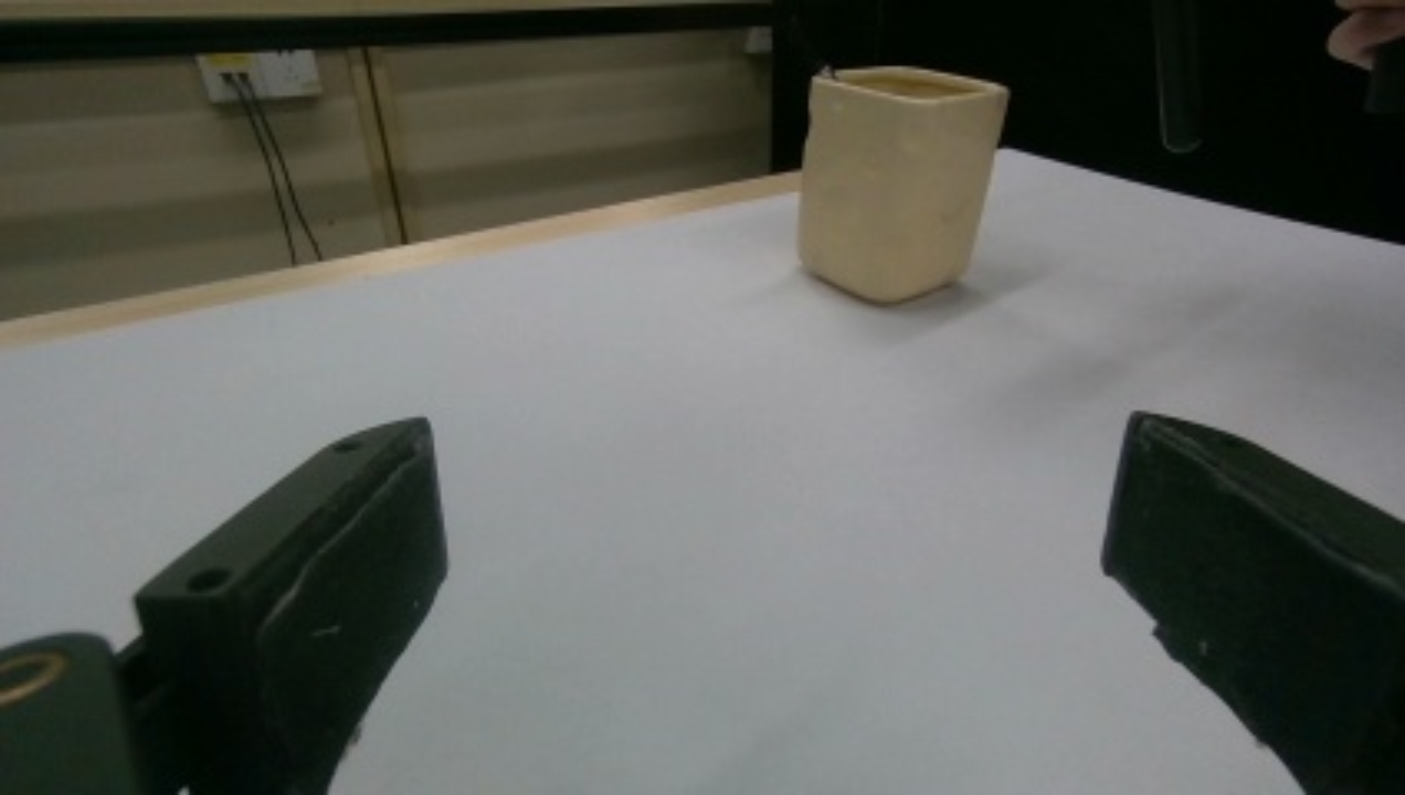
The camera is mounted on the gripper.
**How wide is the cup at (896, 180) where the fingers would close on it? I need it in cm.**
Roughly 9.7 centimeters.

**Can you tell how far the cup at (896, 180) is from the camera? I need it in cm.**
Roughly 35.2 centimeters.

